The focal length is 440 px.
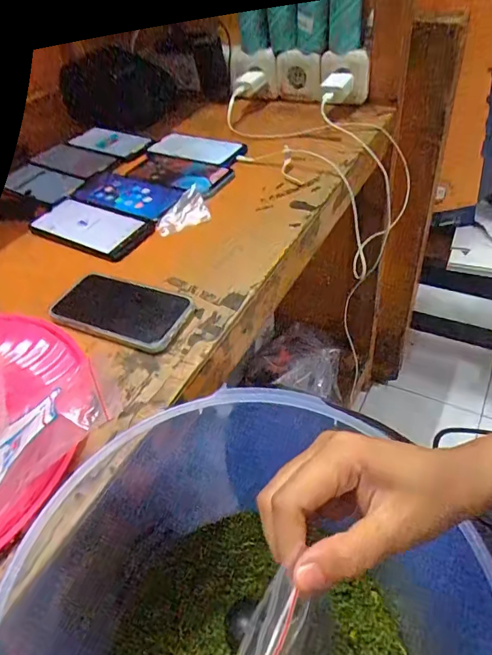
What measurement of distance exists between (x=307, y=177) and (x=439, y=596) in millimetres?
532

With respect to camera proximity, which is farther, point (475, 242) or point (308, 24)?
point (475, 242)

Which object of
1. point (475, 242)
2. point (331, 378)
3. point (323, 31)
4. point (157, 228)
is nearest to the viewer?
point (157, 228)

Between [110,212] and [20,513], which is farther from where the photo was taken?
[110,212]

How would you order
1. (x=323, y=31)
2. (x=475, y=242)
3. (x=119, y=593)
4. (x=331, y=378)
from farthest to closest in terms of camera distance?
(x=331, y=378), (x=475, y=242), (x=323, y=31), (x=119, y=593)

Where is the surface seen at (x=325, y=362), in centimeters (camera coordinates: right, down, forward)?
(19.9, 8.8, 111.4)

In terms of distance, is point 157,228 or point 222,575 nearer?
point 222,575

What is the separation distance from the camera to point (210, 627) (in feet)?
1.353

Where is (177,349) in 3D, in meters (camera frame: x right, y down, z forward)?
(-0.065, 0.021, 0.420)

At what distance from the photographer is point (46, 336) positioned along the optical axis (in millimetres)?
440

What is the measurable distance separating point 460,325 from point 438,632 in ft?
3.622

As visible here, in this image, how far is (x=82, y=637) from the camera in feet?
1.216

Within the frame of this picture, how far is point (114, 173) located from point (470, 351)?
1097 mm

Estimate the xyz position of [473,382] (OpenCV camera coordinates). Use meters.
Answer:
(0.685, 0.164, 1.337)

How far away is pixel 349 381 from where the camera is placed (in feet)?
3.708

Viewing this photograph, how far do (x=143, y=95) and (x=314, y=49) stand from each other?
0.327 m

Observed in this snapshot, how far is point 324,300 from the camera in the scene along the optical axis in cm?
114.1

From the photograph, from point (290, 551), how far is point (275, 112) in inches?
31.45

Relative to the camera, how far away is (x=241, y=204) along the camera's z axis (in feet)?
1.898

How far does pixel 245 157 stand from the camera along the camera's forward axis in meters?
0.668

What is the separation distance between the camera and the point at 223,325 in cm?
43.5

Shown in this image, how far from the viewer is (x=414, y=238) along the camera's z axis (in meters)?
1.005

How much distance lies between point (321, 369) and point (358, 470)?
0.898 metres
